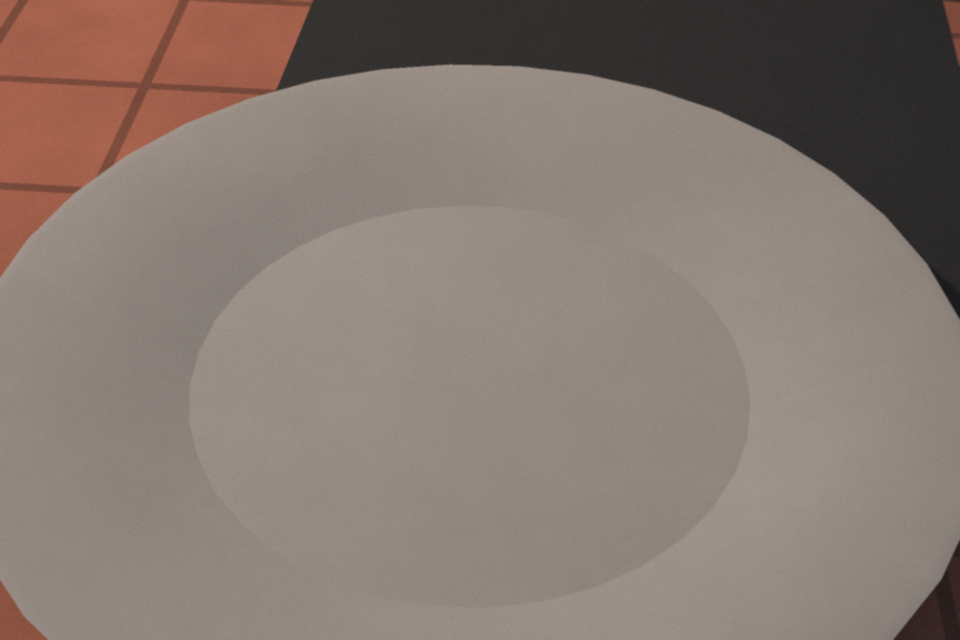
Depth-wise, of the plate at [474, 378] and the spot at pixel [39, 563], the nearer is the spot at pixel [39, 563].
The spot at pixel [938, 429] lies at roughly 12.6 inches from the camera.
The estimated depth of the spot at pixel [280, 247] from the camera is 15.2 inches.
